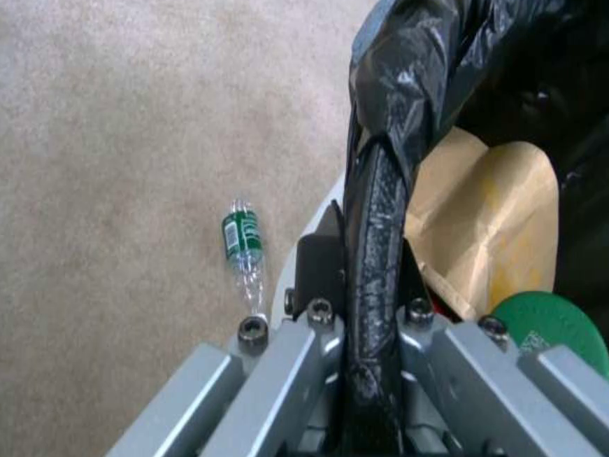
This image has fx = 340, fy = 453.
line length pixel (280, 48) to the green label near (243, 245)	51 centimetres
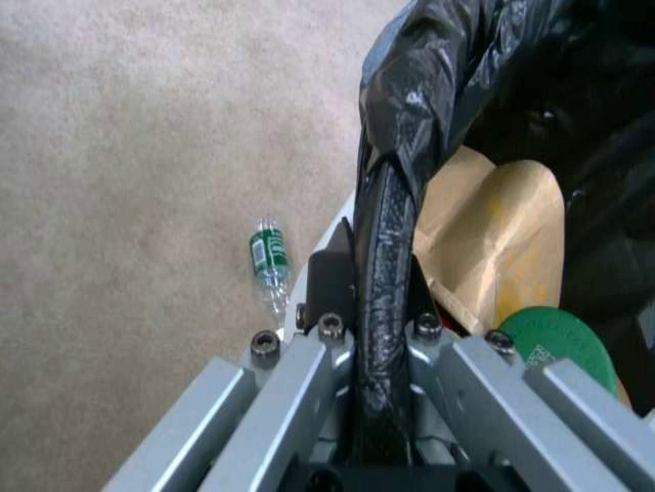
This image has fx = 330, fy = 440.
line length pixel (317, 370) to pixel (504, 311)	11 centimetres
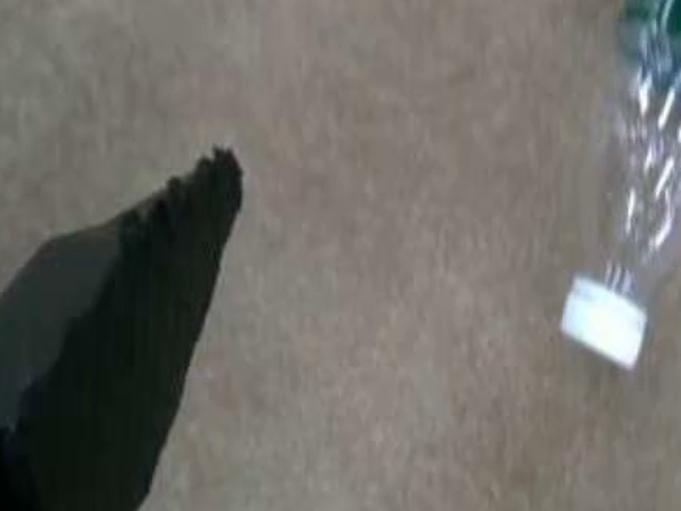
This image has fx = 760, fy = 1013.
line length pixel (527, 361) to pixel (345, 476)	9 centimetres
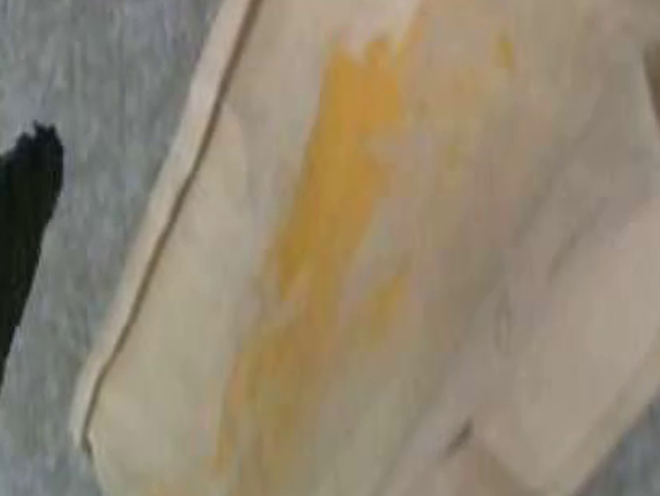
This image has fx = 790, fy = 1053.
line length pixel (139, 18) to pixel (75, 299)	8 centimetres
